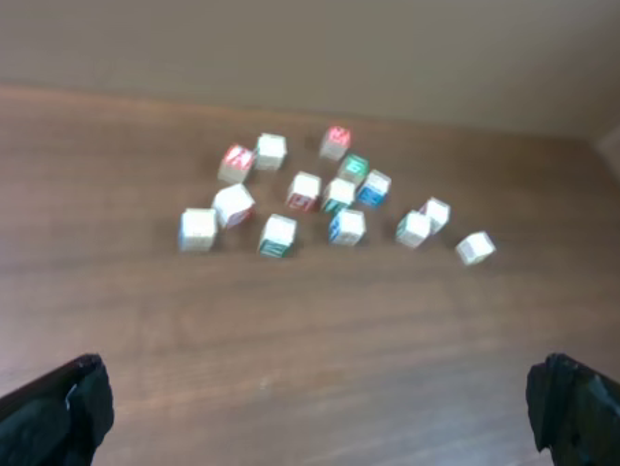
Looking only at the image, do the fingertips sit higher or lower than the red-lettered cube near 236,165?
Lower
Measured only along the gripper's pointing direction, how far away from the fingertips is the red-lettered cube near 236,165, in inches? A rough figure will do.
17 inches
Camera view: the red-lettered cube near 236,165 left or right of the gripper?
Left
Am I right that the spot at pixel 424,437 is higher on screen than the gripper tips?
No
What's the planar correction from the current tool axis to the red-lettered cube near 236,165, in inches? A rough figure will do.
Left: 4 inches, down: 4 inches
